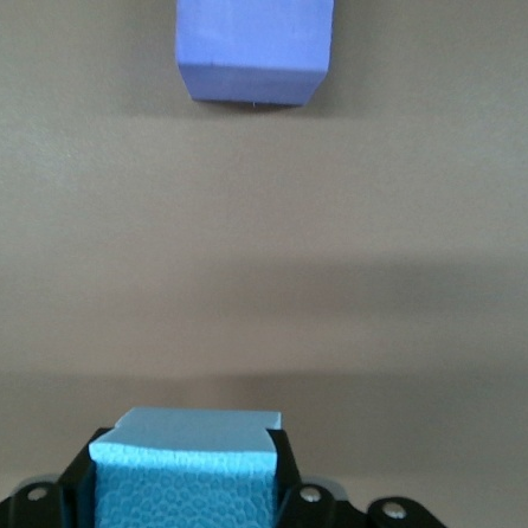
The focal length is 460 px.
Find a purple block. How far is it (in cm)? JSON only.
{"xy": [253, 47], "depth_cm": 17.4}
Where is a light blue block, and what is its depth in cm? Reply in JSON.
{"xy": [185, 491], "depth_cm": 12.8}
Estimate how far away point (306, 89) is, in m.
0.202
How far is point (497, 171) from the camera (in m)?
0.237
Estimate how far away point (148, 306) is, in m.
0.251
